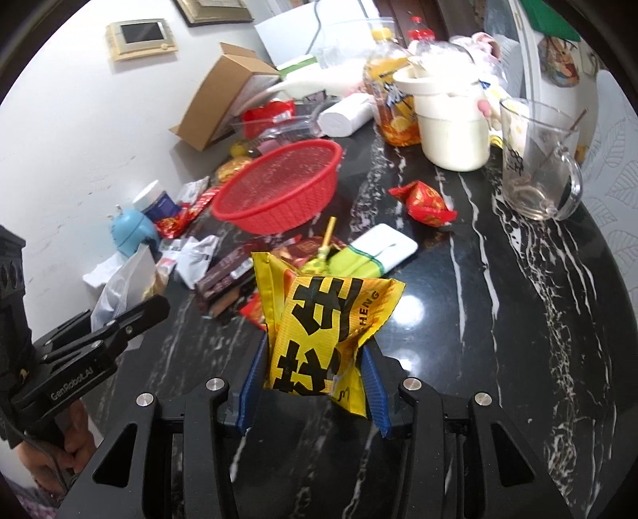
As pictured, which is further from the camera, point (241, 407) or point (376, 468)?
point (376, 468)

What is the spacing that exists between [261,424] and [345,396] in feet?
0.303

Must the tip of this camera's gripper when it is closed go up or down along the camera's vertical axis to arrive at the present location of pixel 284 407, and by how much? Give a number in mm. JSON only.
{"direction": "down", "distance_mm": 64}

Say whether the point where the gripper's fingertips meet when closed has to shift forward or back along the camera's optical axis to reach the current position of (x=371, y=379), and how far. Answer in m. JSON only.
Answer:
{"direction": "back", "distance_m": 0.046}

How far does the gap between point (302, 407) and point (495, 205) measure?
0.881ft

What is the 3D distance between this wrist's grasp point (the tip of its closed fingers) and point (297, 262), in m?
0.100

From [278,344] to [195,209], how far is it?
1.450 ft

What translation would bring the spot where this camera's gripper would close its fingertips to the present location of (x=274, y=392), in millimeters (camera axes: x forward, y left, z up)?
(44, 32, -56)

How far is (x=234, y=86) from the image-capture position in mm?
380

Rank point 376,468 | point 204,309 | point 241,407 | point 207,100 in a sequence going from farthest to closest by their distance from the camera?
1. point 207,100
2. point 204,309
3. point 376,468
4. point 241,407

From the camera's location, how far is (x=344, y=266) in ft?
0.707

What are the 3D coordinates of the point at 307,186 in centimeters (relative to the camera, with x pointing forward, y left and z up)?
(22.8, 0.6, 8.4)

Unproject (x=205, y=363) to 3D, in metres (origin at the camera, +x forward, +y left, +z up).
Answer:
(0.213, 0.106, -0.088)

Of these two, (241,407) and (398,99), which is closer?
(241,407)

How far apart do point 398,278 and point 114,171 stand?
1.871 feet

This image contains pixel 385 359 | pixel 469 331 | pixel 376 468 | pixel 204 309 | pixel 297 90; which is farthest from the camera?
pixel 297 90

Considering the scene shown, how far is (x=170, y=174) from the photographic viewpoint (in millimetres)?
512

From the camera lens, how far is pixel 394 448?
119mm

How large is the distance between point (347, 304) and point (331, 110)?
448 mm

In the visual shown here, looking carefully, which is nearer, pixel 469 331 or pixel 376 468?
pixel 376 468

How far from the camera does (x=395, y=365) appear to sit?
8.5cm

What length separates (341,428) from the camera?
0.140m

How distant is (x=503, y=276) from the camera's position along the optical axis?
159 mm

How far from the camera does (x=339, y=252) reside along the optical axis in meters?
0.230

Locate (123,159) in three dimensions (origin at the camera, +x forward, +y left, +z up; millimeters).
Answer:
(380, 421, 250)

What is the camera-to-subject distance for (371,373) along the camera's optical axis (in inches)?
3.24

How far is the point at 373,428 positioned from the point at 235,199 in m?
0.322
